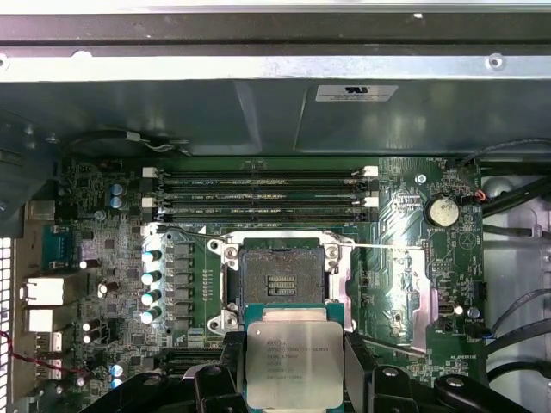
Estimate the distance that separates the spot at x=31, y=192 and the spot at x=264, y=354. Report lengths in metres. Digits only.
0.158
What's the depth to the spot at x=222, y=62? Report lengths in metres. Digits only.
0.095
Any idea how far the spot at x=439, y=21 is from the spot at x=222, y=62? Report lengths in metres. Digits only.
0.060
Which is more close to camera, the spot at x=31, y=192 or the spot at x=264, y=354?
spot at x=264, y=354
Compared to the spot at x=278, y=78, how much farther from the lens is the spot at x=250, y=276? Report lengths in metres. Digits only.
0.141
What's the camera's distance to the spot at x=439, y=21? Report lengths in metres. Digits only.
0.092
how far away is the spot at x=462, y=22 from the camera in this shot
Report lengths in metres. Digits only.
0.092
